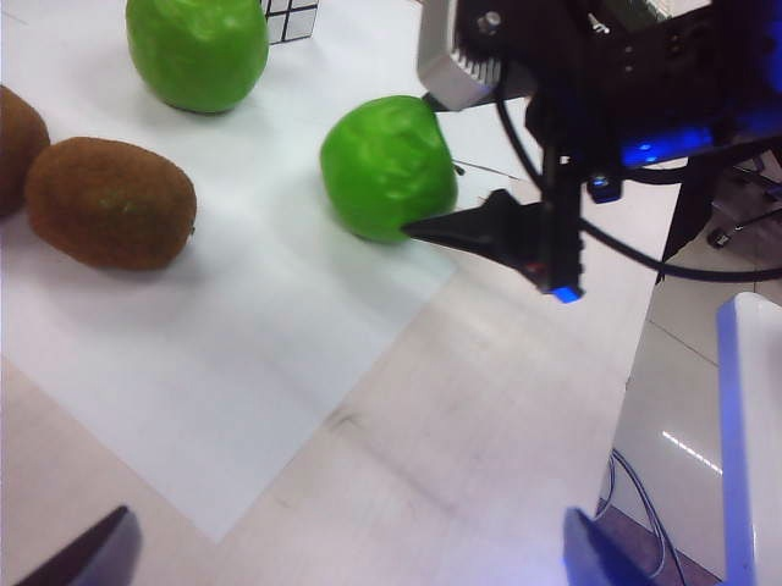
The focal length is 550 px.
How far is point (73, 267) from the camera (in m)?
0.264
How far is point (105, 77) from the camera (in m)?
0.338
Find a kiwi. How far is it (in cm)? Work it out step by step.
Location: (110, 202)
Endpoints: (98, 267), (120, 143)
Size in the image = sqrt((120 - 98)**2 + (267 - 143)**2) = 126 px
True size ~ 5.7 cm
Distance = focal length * true size / size in the image = 550 * 5.7 / 126 = 24.9 cm
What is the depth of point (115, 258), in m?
0.252
